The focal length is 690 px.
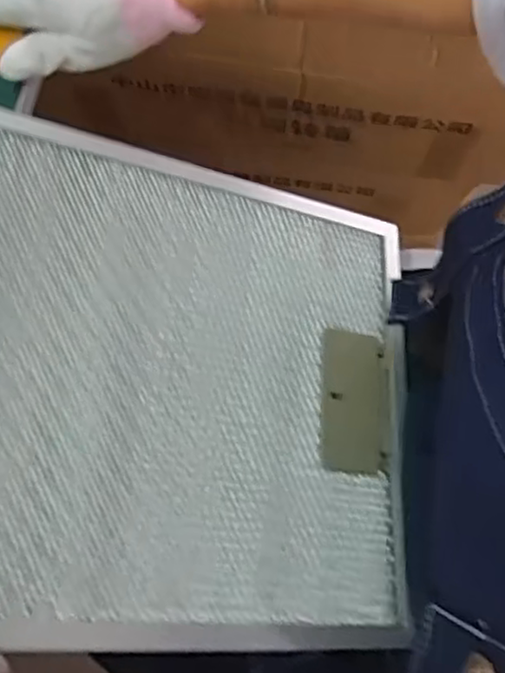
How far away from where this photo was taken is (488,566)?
0.268m

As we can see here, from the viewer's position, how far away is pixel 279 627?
0.400m

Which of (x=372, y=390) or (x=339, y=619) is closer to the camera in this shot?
(x=339, y=619)

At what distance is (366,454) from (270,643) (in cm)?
11.8

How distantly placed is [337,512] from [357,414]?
5.8 centimetres

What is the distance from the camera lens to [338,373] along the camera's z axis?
454mm

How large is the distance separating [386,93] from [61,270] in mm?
378

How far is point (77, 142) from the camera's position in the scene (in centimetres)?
39.4

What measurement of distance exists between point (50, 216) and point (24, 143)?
4.5 cm

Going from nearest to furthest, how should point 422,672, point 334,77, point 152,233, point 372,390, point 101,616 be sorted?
point 422,672, point 101,616, point 152,233, point 372,390, point 334,77

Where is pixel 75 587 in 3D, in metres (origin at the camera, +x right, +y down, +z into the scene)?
(-0.085, 0.115, 0.360)

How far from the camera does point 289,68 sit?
23.68 inches

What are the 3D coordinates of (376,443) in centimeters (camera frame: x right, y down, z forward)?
(7.6, 6.2, 45.6)

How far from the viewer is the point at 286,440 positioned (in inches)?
16.95

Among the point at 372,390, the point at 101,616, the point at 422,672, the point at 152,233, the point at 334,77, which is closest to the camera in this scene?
the point at 422,672

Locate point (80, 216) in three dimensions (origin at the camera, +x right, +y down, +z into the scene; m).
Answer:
(-0.101, -0.071, 0.396)

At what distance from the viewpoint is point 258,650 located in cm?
39.0

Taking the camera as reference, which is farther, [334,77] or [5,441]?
[334,77]

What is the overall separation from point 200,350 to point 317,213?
12.9 centimetres

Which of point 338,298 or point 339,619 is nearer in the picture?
point 339,619

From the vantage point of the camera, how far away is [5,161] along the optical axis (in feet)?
1.241

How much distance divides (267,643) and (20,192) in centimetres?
27.2

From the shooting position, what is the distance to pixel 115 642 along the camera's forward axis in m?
0.361
